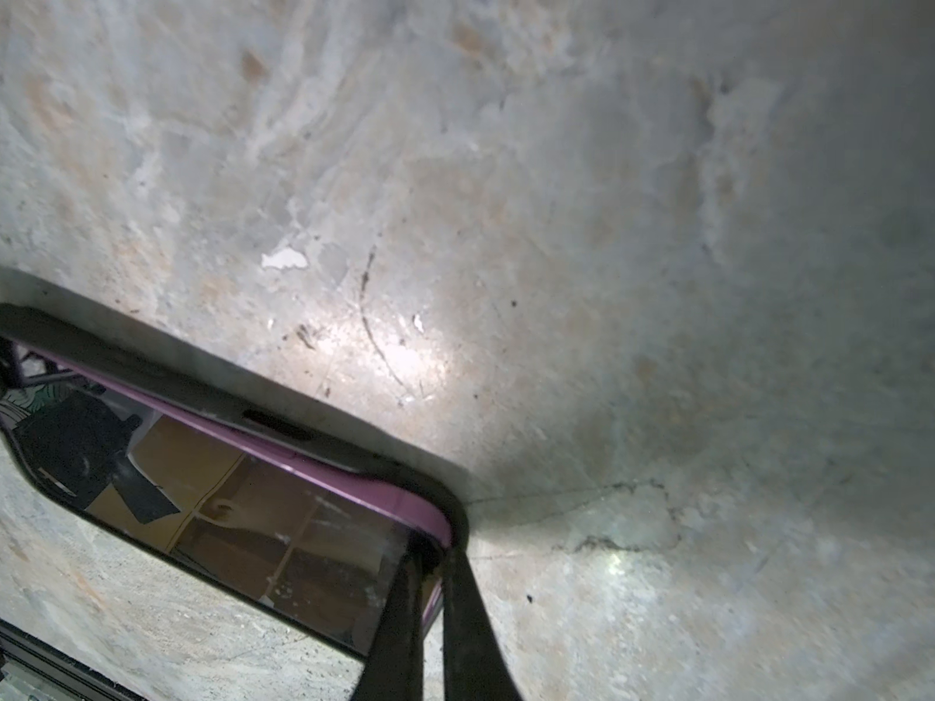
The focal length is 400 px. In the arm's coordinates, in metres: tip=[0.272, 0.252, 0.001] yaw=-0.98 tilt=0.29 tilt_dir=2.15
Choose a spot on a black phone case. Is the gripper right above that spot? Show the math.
Black phone case: pixel (184, 388)
Going straight down, the gripper lands at: (438, 526)
Offset right in the image ~ -0.068 m
Offset up in the image ~ 0.031 m
Image right, in the arm's axes = (cos(yaw), sin(yaw)) = (cos(-0.98), sin(-0.98)) = (0.557, -0.830)
Image up, in the arm's axes = (-sin(yaw), cos(yaw)) = (0.830, 0.557)
Move = offset right * image right + offset up * image up = -0.068 * (0.557, -0.830) + 0.031 * (0.830, 0.557) = (-0.012, 0.074) m
New position = tip + move = (0.272, 0.252) + (-0.012, 0.074) = (0.260, 0.326) m
Distance to move = sqrt((-0.012)**2 + 0.074**2) = 0.075 m
Lined up (within 0.02 m)? 0.075 >= 0.02, so no
